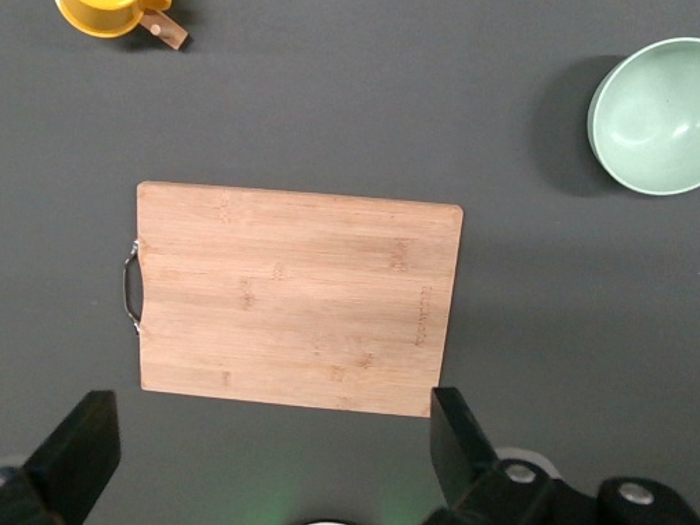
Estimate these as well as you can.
The wooden cutting board seen at <285, 297>: which way does the green bowl seen at <670, 111> have to move to get there, right or left?
left
Tell me whether the wooden cutting board seen at <285, 297> needs to go down or up in the image to reach the green bowl seen at <670, 111>.
up
Is the wooden cutting board seen at <285, 297> less than 200 mm wide from edge to edge? (yes/no)
no
